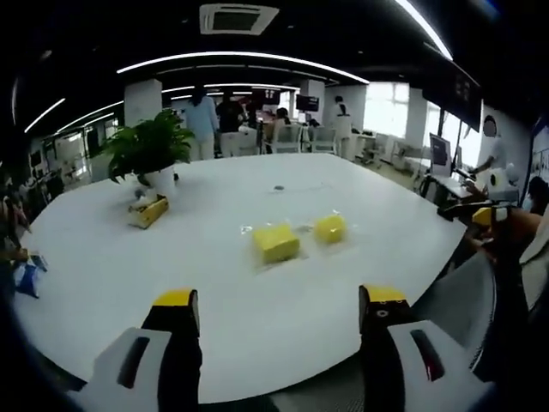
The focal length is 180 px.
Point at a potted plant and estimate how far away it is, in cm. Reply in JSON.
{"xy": [152, 152], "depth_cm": 46.4}
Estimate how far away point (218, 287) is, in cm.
30.7
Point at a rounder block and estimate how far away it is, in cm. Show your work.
Location: (330, 227)
Opposite edges: (314, 235), (345, 225)
Span in pixels = √((345 - 314)² + (235 - 225)²) = 33 px
True span ≈ 8.6 cm
Distance = focal length × true span / span in pixels = 180 × 8.6 / 33 = 46.9 cm
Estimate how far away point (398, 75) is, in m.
3.05
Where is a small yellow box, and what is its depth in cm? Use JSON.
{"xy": [148, 211], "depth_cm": 44.2}
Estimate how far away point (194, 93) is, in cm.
208.4
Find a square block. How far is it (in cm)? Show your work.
Location: (275, 243)
Opposite edges: (255, 248), (299, 238)
Span in pixels = √((299 - 255)² + (248 - 238)²) = 45 px
True span ≈ 9.6 cm
Distance = focal length × true span / span in pixels = 180 × 9.6 / 45 = 38.4 cm
